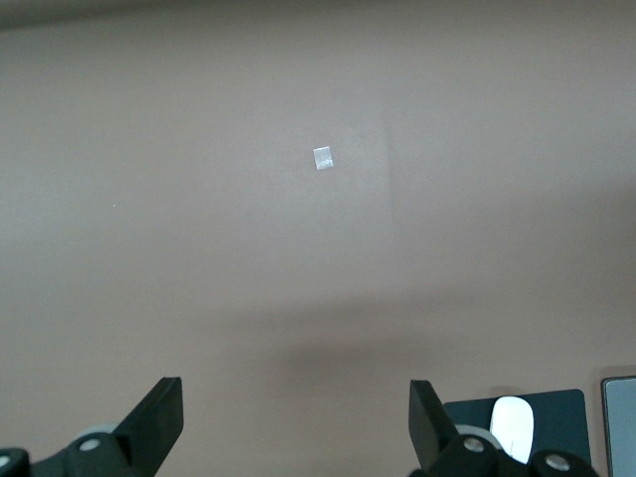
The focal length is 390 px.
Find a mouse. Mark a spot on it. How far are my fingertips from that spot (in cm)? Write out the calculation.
Where the fingertips would meet: at (296, 388), depth ≈ 16.4 cm
Mouse: at (512, 426), depth ≈ 54.5 cm
Forward = object depth − fingertip depth = 54.5 − 16.4 = 38.1 cm
Right of the fingertips ≈ 28.3 cm
Down from the fingertips ≈ 20.0 cm
Distance = √(forward² + right² + down²) = √(38.1² + 28.3² + 20.0²) = 51.5 cm
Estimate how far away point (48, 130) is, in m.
0.575
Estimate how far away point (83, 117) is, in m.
0.571
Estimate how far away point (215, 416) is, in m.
0.585
